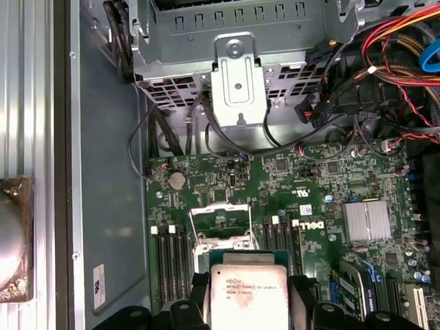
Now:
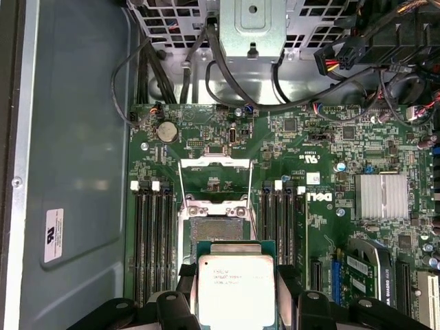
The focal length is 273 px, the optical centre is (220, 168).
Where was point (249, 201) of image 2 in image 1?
[252, 234]
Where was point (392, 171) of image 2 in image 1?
[374, 198]
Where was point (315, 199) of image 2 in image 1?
[309, 228]
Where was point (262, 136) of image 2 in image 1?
[258, 177]
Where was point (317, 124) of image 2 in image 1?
[305, 162]
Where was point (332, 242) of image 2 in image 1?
[327, 264]
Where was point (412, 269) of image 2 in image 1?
[401, 282]
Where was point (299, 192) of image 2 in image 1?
[293, 225]
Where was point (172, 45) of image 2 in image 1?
[174, 106]
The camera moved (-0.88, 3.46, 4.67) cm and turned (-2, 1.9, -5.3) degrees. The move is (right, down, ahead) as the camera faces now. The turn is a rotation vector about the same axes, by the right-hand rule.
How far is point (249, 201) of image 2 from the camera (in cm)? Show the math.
In image 1: (252, 234)
Lens distortion: small
Corrected for the turn = (252, 234) rotated by (2, -1.9, 5.3) degrees = (237, 226)
Parallax in y = 226 − 201 = 25 px
Pixels from centre = 226 − 168 = 58 px
Depth = (focal length × move down − pixels from centre × move ahead) / parallax = (273 × 3.46 − 58 × 4.67) / 25 = (944.58 − 270.86) / 25 = 673.72 / 25 = 26.9 cm
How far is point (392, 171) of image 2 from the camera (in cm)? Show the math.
In image 1: (374, 198)
Lens distortion: small
Corrected for the turn = (374, 198) rotated by (2, -1.9, 5.3) degrees = (359, 201)
Parallax in x = 359 − 392 = -33 px
Pixels from centre = 359 − 220 = 139 px
Depth = (focal length × move right − pixels from centre × move ahead) / parallax = (273 × (-0.88) − 139 × 4.67) / (-33) = (-240.24 − 649.13) / (-33) = -889.37 / (-33) = 27.0 cm
